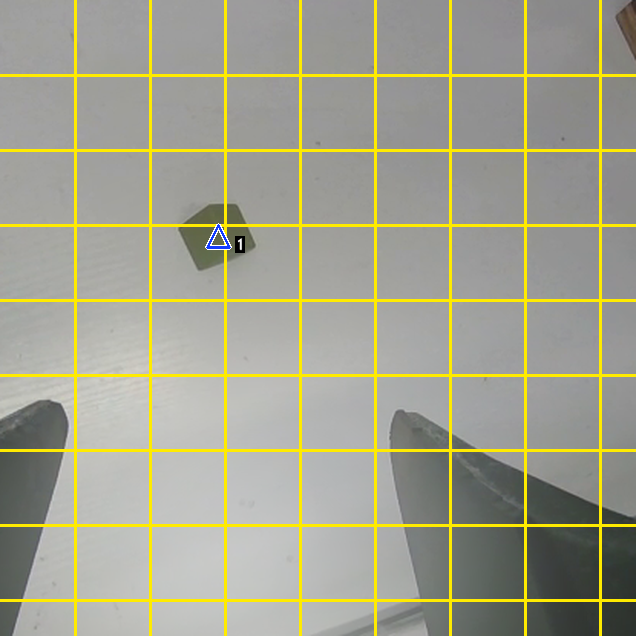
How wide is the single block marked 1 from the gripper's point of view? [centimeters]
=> roughly 4 centimeters
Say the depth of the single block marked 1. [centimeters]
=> roughly 34 centimeters
